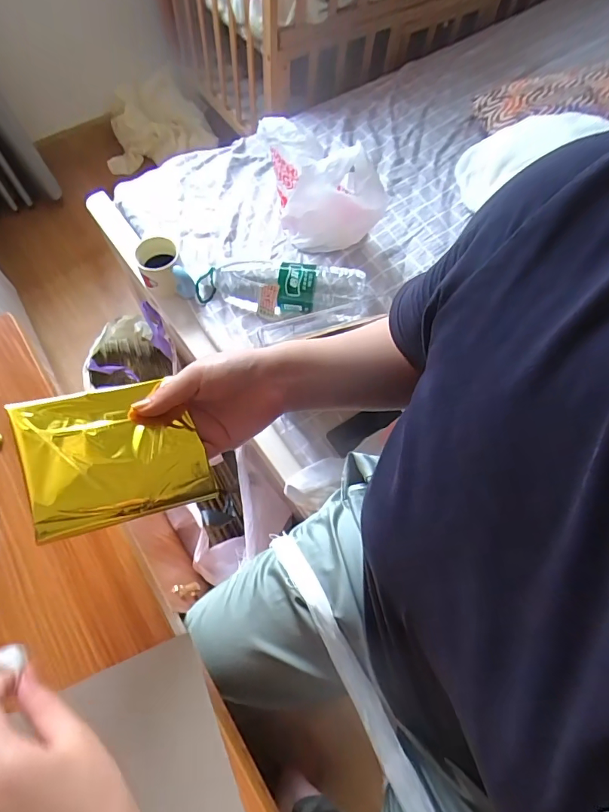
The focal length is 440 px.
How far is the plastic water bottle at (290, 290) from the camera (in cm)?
87.5
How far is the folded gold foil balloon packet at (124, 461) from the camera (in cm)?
33.1
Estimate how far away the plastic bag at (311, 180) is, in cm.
86.0
